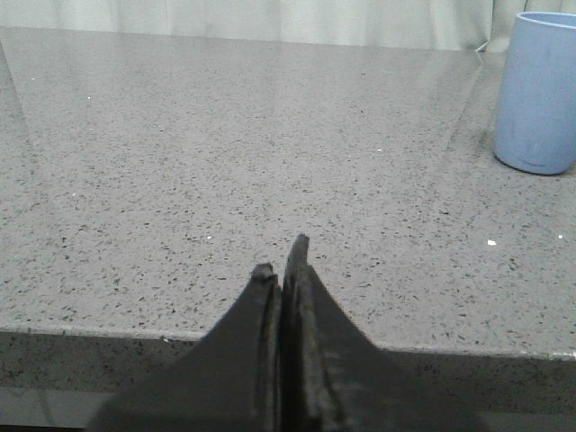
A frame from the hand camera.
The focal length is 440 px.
### How far away from the viewer does the blue cup at pixel <537, 91> sit?
30.5 cm

### What's the range from the camera to the surface at <507, 301>?
21.2 cm

### How far into the scene is the surface at <239, 355>, counting from the camera?
7.3 cm

